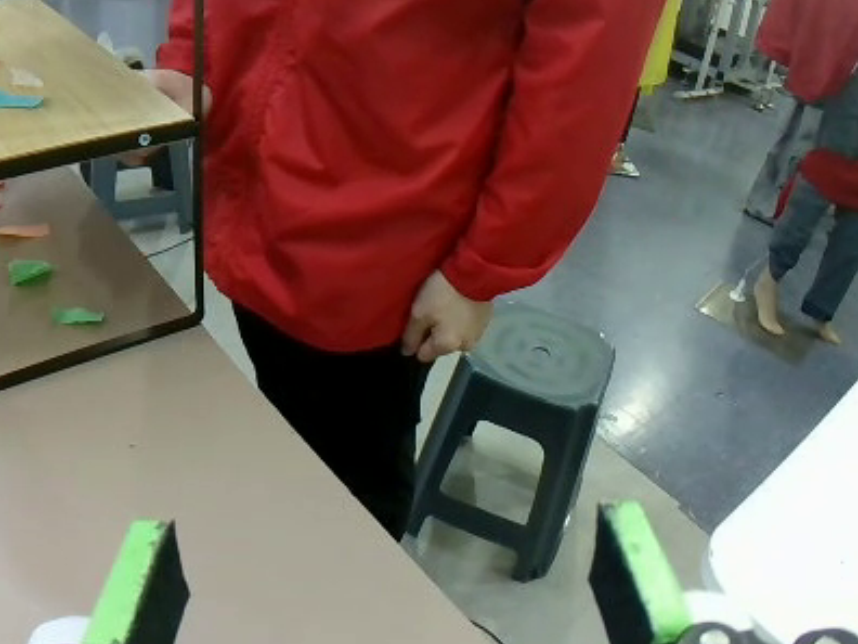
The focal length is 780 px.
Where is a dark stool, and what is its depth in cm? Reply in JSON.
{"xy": [536, 378], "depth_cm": 127.7}
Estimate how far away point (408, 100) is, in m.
0.582
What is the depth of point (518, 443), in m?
1.649
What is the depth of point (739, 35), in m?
4.269
